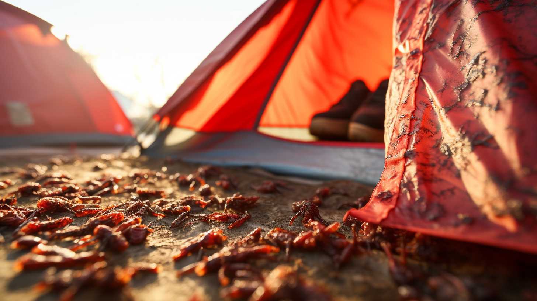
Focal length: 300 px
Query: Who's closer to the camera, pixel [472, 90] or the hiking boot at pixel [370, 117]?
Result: Pixel [472, 90]
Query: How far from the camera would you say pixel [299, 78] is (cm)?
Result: 110.1 centimetres
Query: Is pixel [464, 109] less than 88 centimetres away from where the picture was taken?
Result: Yes
